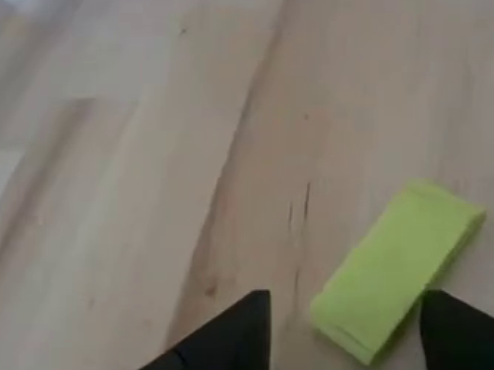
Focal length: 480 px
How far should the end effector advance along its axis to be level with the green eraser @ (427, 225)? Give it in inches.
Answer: 0.8 inches.
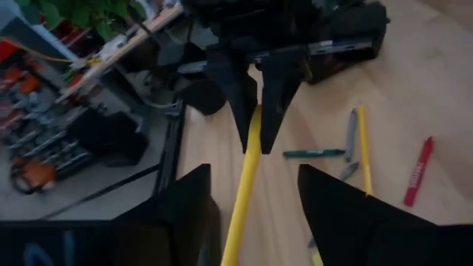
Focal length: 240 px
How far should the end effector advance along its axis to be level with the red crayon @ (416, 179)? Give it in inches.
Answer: 5.0 inches.
